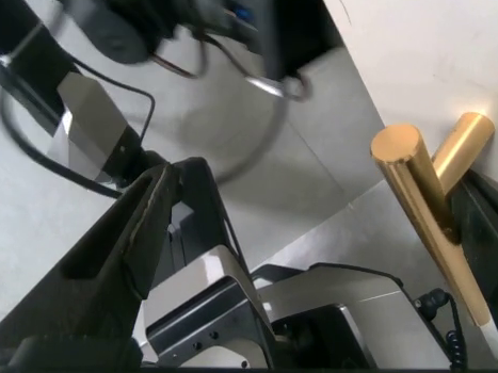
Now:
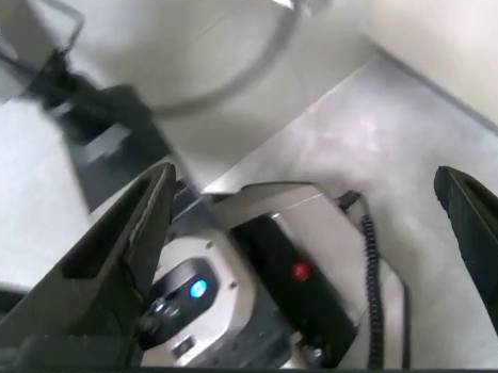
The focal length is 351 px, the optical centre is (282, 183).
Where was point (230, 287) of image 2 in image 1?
out of view
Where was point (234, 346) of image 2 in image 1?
out of view
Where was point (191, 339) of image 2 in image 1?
out of view
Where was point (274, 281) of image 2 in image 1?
out of view
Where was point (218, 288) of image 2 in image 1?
out of view
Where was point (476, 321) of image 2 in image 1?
out of view
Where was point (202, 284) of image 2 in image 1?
out of view
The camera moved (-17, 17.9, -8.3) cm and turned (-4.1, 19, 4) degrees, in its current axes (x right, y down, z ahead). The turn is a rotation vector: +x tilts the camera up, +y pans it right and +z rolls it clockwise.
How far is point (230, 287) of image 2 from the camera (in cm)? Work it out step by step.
Same point in image 1: out of view, so can't triangulate
Estimated depth ≈ 43.9 cm
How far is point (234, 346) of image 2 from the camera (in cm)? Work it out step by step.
Same point in image 1: out of view, so can't triangulate
Estimated depth ≈ 42.9 cm
